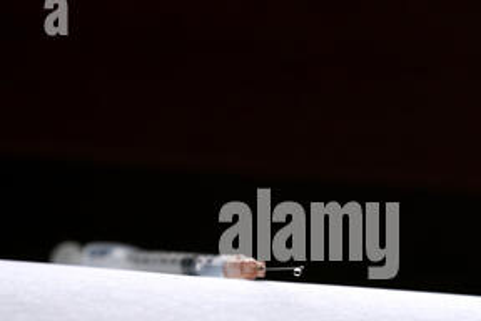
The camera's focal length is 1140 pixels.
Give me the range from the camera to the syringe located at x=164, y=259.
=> about 46.7 cm
